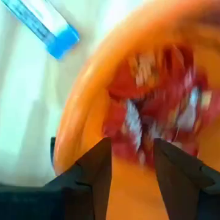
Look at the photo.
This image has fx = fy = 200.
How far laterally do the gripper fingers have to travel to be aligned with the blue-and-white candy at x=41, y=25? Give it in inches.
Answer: 3.0 inches to the left.
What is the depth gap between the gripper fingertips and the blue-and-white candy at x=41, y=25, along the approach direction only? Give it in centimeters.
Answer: About 9.6 centimeters.
